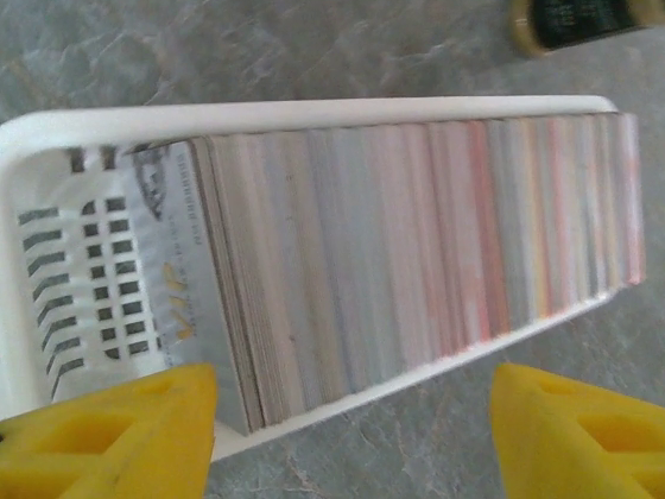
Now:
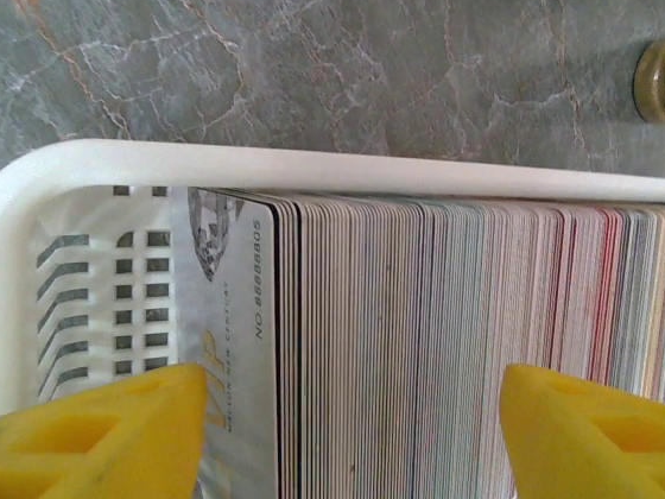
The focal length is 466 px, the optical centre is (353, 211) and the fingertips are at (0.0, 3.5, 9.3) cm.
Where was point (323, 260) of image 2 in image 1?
[235, 177]
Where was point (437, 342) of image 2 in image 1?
[342, 232]
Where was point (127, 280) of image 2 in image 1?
[96, 241]
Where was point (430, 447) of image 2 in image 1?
[354, 315]
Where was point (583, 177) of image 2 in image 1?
[459, 101]
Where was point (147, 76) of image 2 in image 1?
[83, 73]
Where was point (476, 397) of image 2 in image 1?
[385, 274]
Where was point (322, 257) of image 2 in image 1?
[234, 174]
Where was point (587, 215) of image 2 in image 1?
[452, 127]
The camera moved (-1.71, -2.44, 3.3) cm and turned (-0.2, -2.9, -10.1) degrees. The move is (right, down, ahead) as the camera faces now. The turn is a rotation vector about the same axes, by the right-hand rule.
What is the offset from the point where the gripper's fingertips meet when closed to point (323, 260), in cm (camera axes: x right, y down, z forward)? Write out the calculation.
Match in image 1: (235, 177)
Lens distortion: small
Without the rotation = (235, 177) rotated by (0.2, 2.9, 10.1) degrees = (267, 158)
Shift in y = 158 - 260 = -102 px
Pixels from centre = 158 - 211 = -53 px
Depth = (focal length * move down - pixels from centre * move ahead) / shift = (466 * (-2.44) - (-53) * 3.3) / (-102) = (-1137.04 - (-174.9)) / (-102) = -962.14 / (-102) = 9.4 cm
Right of the camera = (x - centre x) * depth / focal length = (323 - 353) * 9.4 / 466 = -0.6 cm
Down from the camera = (y - centre y) * depth / focal length = (260 - 211) * 9.4 / 466 = 1.0 cm
From the fingertips = (right, down, depth) - fingertips = (-0.6, 1.0, 9.4) - (0.0, 3.5, 9.3) = (-0.6, -2.5, 0.1) cm
Is that point where the fingertips would close? no
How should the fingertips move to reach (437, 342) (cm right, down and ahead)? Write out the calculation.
Match in image 1: (342, 232)
Lens distortion: small
Without the rotation = (342, 232) rotated by (0.2, 2.9, 10.1) degrees = (362, 230)
Shift in y = 230 - 342 = -112 px
Pixels from centre = 230 - 211 = 19 px
Depth = (focal length * move down - pixels from centre * move ahead) / shift = (466 * (-2.44) - 19 * 3.3) / (-112) = (-1137.04 - 62.7) / (-112) = -1199.74 / (-112) = 10.7 cm
Right of the camera = (x - centre x) * depth / focal length = (437 - 353) * 10.7 / 466 = 1.9 cm
Down from the camera = (y - centre y) * depth / focal length = (342 - 211) * 10.7 / 466 = 3.0 cm
From the fingertips = (right, down, depth) - fingertips = (1.9, 3.0, 10.7) - (0.0, 3.5, 9.3) = (1.9, -0.5, 1.4) cm
Is that point where the fingertips would close? maybe
